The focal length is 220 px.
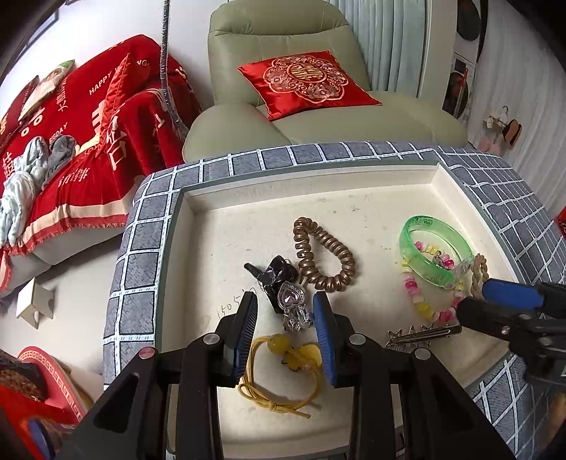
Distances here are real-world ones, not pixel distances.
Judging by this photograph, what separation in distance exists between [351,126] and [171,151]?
52.6 centimetres

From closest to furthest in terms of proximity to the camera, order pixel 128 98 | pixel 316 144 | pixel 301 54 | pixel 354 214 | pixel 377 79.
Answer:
pixel 354 214 < pixel 316 144 < pixel 128 98 < pixel 301 54 < pixel 377 79

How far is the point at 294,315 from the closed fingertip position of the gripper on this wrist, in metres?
0.014

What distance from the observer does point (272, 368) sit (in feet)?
0.399

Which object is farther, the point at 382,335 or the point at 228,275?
the point at 228,275

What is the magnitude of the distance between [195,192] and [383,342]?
7.92 inches

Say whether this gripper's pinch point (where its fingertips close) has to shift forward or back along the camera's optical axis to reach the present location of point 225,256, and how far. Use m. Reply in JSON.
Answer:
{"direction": "forward", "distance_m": 0.045}

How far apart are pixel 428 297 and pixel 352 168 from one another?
0.138 m

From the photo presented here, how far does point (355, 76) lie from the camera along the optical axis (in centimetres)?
82.5

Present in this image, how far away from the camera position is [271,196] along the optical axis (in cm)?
21.0

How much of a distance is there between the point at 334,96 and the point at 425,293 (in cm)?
70.6

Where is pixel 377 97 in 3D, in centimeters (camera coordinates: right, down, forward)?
(37.1, -58.3, 68.6)

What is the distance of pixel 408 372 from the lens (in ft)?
0.201

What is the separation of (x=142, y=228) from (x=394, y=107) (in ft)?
2.802

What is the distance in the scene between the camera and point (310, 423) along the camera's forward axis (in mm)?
99

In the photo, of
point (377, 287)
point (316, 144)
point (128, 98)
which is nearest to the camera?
point (377, 287)

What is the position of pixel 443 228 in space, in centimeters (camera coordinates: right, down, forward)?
(15.1, -1.3, 16.9)

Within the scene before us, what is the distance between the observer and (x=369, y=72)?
86.2 cm

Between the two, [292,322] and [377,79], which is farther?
[377,79]

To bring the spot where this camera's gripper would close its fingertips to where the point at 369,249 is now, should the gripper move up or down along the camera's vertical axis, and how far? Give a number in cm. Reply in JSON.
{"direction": "up", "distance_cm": 2.9}

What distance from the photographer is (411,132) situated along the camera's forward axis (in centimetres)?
51.7

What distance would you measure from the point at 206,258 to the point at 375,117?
655mm

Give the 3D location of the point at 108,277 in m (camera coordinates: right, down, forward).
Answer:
(-0.860, 0.174, 0.794)

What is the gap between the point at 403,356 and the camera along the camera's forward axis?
0.226 ft

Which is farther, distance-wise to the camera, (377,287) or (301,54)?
(301,54)

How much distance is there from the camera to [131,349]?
0.408 ft

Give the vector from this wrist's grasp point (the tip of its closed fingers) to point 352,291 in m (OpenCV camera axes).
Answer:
(0.049, 0.001, 0.020)
